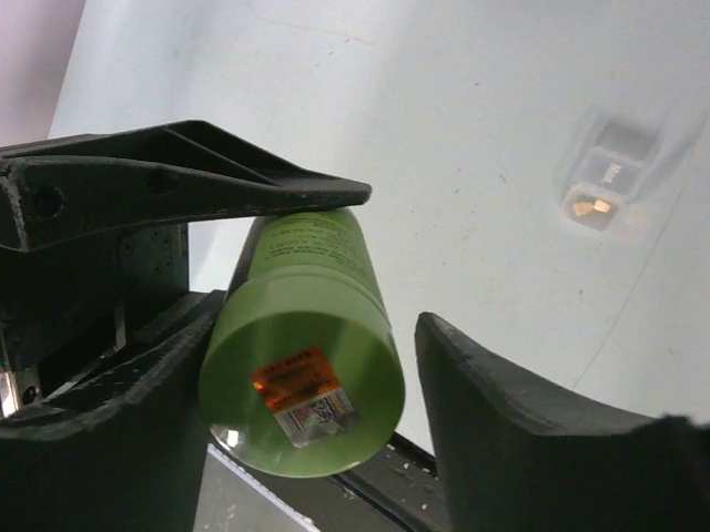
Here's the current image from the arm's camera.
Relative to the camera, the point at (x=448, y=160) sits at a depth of 415 millimetres.
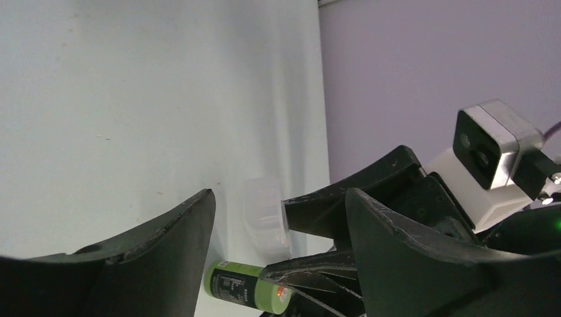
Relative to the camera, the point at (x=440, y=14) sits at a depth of 718 millimetres.
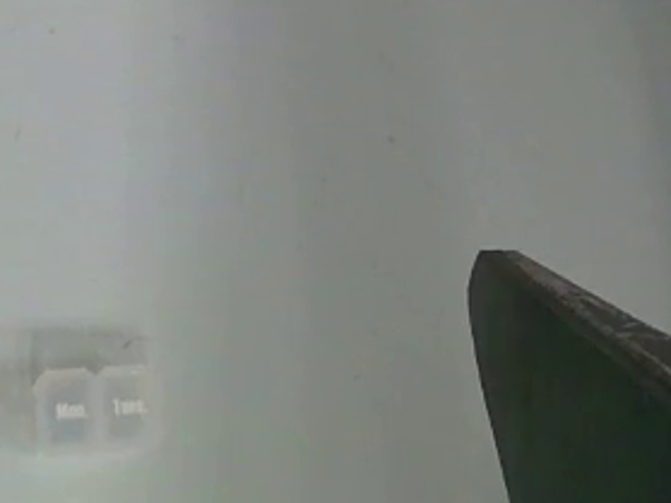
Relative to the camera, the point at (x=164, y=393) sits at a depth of 531 millimetres.
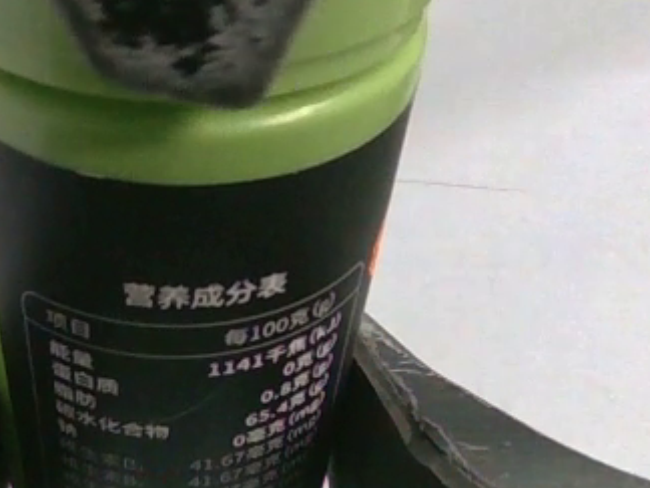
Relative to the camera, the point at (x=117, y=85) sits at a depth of 66 millimetres.
